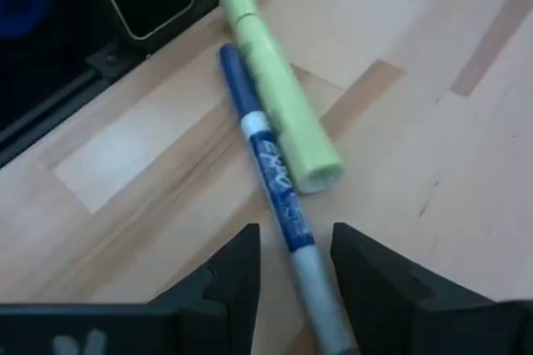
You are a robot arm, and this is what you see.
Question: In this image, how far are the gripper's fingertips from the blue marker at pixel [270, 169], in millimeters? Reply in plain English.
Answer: Measured from the fingertips, the blue marker at pixel [270, 169] is 24 mm away.

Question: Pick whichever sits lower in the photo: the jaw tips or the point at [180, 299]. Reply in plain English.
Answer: In the photo, the point at [180, 299] appears lower than the jaw tips.

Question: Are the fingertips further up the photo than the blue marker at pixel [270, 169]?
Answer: No.

